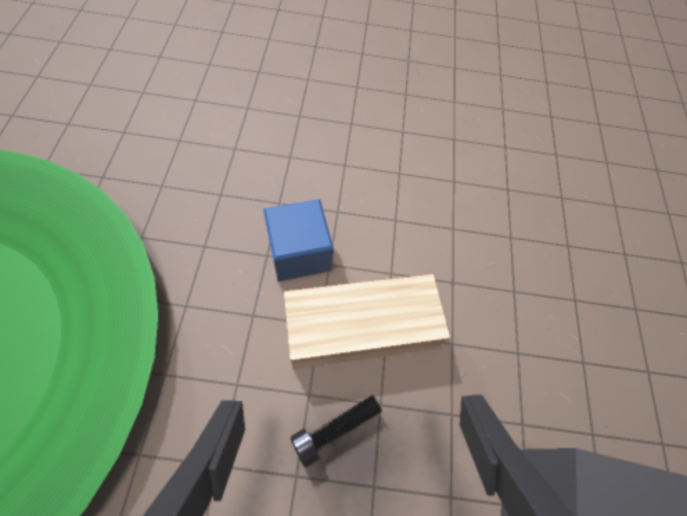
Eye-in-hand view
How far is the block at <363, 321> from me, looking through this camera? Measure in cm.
20.1 centimetres

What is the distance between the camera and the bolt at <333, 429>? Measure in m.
0.190 metres

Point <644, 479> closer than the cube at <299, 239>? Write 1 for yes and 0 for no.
1

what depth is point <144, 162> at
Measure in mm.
261 millimetres

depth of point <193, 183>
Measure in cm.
25.7 centimetres

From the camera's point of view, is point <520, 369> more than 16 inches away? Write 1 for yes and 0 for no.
0

